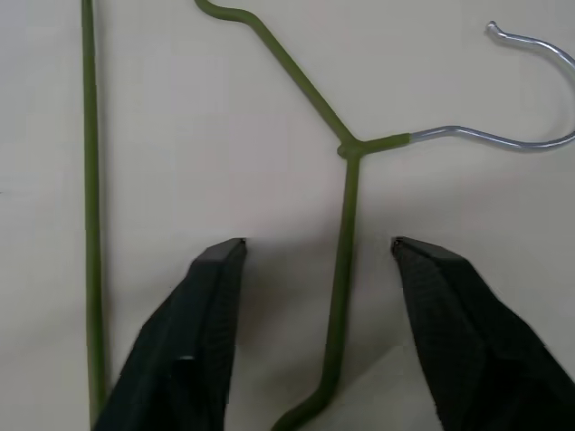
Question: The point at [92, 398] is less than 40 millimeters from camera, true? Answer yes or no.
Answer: No.

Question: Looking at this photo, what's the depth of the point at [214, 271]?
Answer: 75 millimeters.

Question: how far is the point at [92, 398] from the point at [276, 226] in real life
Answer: 67 millimeters.

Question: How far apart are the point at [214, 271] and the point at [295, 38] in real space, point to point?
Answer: 96 millimeters.

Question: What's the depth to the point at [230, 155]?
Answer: 115 millimeters.

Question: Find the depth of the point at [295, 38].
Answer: 130 millimeters.

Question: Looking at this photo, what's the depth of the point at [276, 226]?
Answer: 108 millimeters.

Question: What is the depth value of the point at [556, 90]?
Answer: 124 millimeters.

